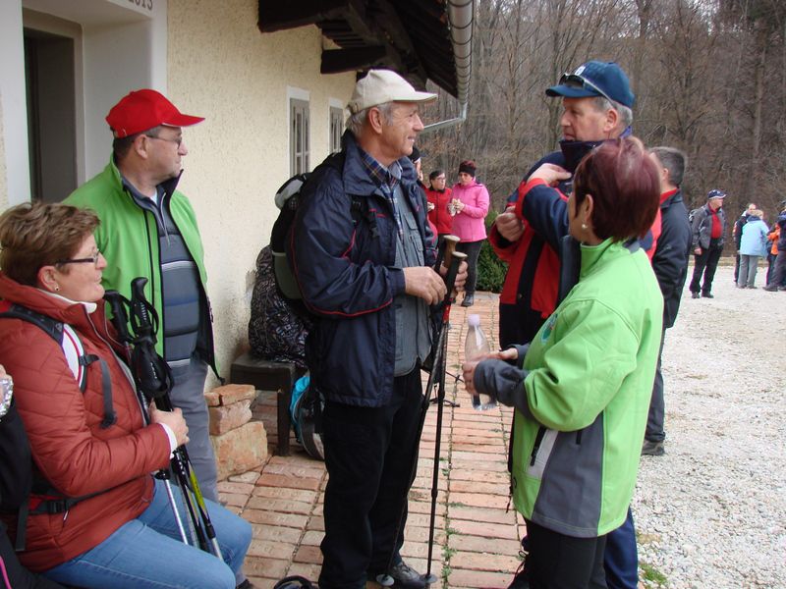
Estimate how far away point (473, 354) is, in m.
2.27
